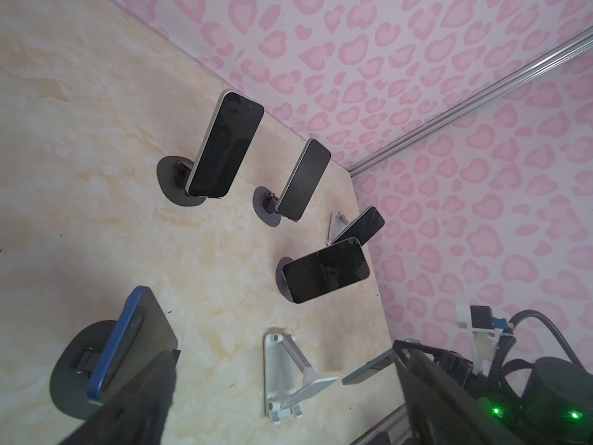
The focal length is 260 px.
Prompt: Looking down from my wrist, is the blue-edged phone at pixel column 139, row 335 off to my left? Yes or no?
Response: Yes.

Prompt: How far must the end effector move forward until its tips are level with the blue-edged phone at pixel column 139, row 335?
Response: 7.9 cm.

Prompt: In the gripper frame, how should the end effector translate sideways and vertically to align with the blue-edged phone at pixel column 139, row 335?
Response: Left 11.1 cm, down 7.6 cm.

